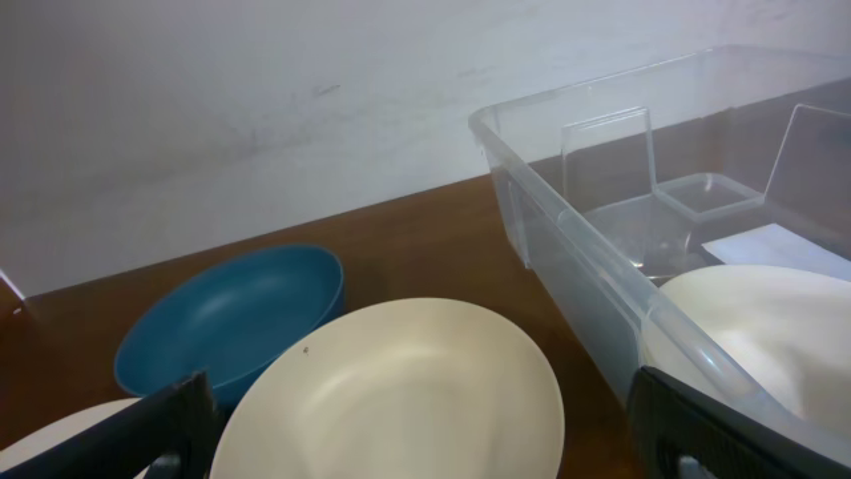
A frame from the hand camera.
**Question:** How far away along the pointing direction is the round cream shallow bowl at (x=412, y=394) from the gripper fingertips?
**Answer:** About 16 centimetres

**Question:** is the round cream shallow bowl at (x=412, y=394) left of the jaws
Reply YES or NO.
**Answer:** YES

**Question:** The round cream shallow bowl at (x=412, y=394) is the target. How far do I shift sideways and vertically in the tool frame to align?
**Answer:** Left by 1 centimetre / down by 17 centimetres

